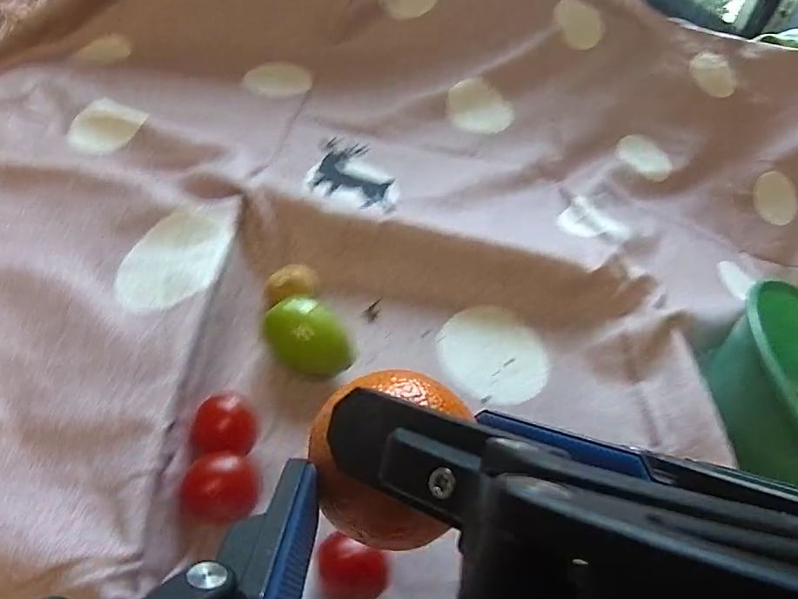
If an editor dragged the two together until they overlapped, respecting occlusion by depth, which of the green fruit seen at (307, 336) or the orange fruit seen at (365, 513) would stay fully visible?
the orange fruit
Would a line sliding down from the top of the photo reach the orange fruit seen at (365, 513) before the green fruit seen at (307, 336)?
no
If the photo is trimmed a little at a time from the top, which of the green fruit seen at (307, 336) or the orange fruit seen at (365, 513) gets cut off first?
the green fruit
